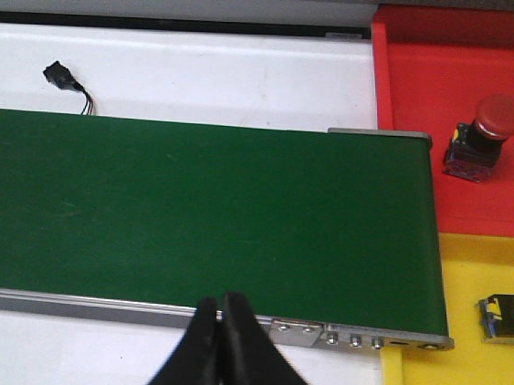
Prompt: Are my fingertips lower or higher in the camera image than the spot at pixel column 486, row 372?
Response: higher

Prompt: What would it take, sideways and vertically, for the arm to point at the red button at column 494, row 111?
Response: 20.4 centimetres right, then 1.9 centimetres up

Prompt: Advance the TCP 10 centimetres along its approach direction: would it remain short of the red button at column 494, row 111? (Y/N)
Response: Y

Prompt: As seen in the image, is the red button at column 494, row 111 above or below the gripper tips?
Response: above

